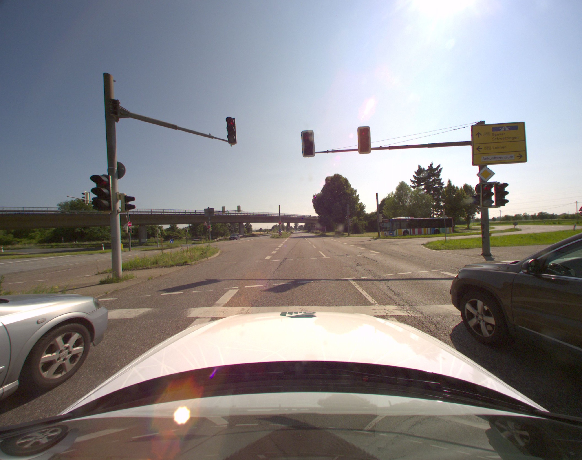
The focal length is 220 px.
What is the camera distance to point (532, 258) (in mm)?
2300

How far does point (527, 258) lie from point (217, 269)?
28.6 feet

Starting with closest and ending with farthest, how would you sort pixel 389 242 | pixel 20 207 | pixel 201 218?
pixel 389 242, pixel 20 207, pixel 201 218

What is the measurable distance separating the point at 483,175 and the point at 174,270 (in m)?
15.1

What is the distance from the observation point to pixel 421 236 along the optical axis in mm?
29835

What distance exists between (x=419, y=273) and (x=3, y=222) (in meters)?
58.5

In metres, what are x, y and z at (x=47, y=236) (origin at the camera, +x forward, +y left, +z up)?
(71.42, 81.12, -2.49)

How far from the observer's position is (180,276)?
24.9ft

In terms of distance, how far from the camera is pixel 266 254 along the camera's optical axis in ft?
45.8

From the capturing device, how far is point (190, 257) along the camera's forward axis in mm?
10837

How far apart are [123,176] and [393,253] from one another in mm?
13254

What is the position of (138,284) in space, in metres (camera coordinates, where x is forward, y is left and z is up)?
(6.55, 4.71, -1.65)

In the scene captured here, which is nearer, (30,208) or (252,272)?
(252,272)

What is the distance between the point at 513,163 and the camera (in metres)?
10.7

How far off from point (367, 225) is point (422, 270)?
2290 inches

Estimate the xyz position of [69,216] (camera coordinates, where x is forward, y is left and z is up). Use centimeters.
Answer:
(3822, 3950, 217)

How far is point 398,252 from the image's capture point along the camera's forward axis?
1312 centimetres

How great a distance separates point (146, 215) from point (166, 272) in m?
47.0

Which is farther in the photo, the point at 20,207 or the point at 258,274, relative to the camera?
the point at 20,207

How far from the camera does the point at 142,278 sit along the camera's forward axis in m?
7.43

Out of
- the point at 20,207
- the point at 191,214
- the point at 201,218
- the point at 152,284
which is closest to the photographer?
the point at 152,284

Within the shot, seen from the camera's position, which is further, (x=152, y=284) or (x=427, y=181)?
(x=427, y=181)

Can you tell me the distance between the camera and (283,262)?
10.2 meters
